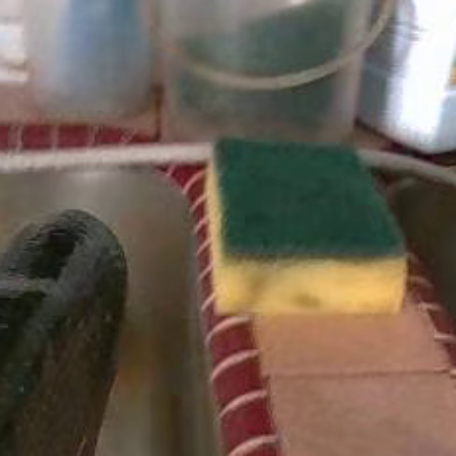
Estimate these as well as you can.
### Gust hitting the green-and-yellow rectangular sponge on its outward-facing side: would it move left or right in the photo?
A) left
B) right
A) left

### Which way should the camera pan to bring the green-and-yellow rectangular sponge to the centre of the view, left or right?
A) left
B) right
B) right

